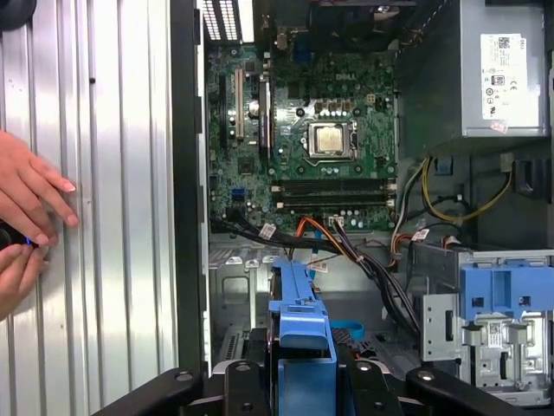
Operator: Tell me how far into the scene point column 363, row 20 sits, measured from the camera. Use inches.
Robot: About 13.1 inches
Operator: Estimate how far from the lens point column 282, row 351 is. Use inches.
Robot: About 5.2 inches
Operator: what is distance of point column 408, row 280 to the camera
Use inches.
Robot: About 15.4 inches
